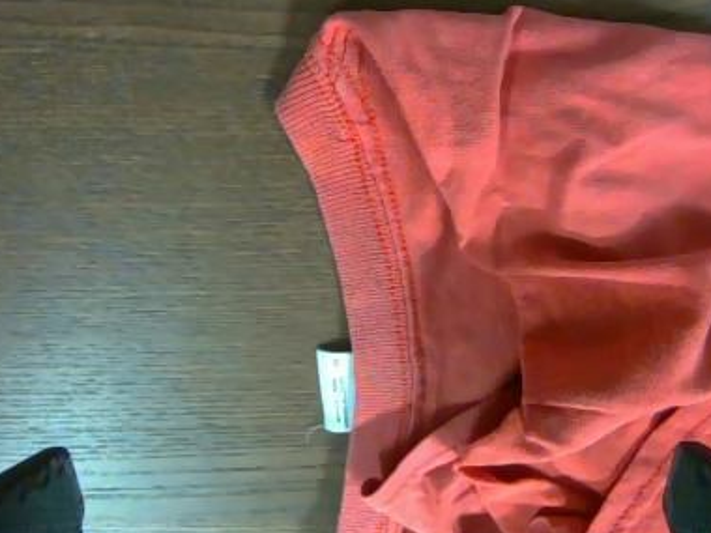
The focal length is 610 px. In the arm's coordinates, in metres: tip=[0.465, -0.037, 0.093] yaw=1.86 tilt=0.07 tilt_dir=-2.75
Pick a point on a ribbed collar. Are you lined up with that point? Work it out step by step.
Ribbed collar: at (367, 245)
Going straight down, the gripper lands at: (377, 253)
Gap right in the image ~ -0.004 m
Gap up in the image ~ 0.002 m
Image right, in the arm's axes = (cos(yaw), sin(yaw)) = (cos(1.86), sin(1.86)) = (-0.285, 0.958)
Image up, in the arm's axes = (-sin(yaw), cos(yaw)) = (-0.958, -0.285)
Move = gap right * image right + gap up * image up = -0.004 * (-0.285, 0.958) + 0.002 * (-0.958, -0.285) = (-0.001, -0.004) m
Goal = tip + move = (0.465, -0.037) + (-0.001, -0.004) = (0.464, -0.041) m
Length of the move = sqrt((-0.001)**2 + (-0.004)**2) = 0.004 m
Lined up (within 0.02 m)? 0.004 < 0.02, so yes
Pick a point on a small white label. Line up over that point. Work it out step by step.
Small white label: at (335, 384)
Going straight down, the gripper lands at: (377, 253)
Gap right in the image ~ -0.015 m
Gap up in the image ~ -0.049 m
Image right, in the arm's axes = (cos(yaw), sin(yaw)) = (cos(1.86), sin(1.86)) = (-0.285, 0.958)
Image up, in the arm's axes = (-sin(yaw), cos(yaw)) = (-0.958, -0.285)
Move = gap right * image right + gap up * image up = -0.015 * (-0.285, 0.958) + (-0.049) * (-0.958, -0.285) = (0.051, 0.000) m
Goal = tip + move = (0.465, -0.037) + (0.051, 0.000) = (0.516, -0.037) m
Length of the move = sqrt(0.051**2 + 0.000**2) = 0.051 m
Lined up to begin with (within 0.02 m)? 0.051 >= 0.02, so no
